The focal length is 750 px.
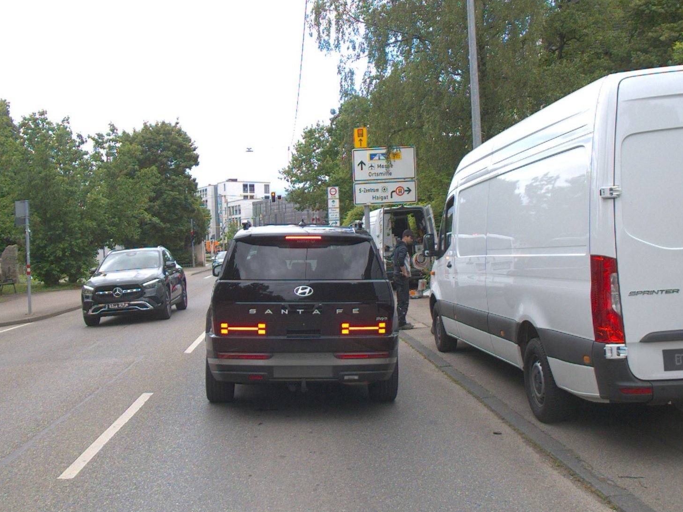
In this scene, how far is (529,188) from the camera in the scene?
6.79 meters

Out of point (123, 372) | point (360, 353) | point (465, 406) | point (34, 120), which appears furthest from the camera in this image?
point (34, 120)

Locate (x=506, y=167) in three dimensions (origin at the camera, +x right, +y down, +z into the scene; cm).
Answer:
(165, -84, 759)

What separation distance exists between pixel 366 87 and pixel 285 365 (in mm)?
20923

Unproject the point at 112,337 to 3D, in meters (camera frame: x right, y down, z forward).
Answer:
(-4.16, 1.40, 13.53)

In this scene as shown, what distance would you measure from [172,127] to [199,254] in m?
18.2

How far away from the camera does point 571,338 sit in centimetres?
585

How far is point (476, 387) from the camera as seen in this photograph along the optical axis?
26.8 feet

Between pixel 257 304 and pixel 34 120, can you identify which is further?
pixel 34 120

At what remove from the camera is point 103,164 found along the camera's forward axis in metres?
35.4

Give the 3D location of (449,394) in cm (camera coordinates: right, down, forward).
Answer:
(112, 138, 797)

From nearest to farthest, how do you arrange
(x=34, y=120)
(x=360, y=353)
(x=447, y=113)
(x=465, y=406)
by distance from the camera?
(x=360, y=353) → (x=465, y=406) → (x=447, y=113) → (x=34, y=120)

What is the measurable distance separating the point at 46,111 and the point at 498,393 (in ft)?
92.8

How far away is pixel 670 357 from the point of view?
5.14 m

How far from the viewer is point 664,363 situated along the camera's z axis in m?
5.15

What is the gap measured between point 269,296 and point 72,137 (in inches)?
1257

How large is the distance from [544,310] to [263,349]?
242 centimetres

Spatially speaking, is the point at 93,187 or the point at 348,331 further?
the point at 93,187

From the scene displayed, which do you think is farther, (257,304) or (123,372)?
(123,372)

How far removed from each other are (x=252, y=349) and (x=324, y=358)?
644 mm

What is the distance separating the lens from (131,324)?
634 inches

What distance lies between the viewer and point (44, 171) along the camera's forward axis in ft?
103

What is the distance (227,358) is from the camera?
6.71 metres
